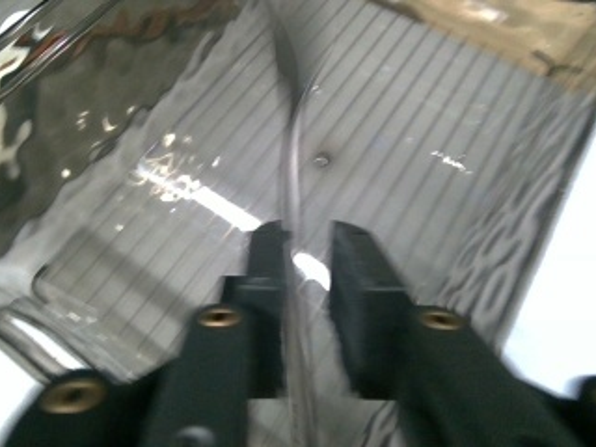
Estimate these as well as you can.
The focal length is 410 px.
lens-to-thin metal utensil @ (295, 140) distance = 204 millimeters.
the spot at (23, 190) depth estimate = 162 millimeters.
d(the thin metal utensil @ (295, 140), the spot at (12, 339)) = 151 millimeters.
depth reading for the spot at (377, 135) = 208 millimeters.
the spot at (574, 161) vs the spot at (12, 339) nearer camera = The spot at (12, 339).
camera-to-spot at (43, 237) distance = 175 millimeters.
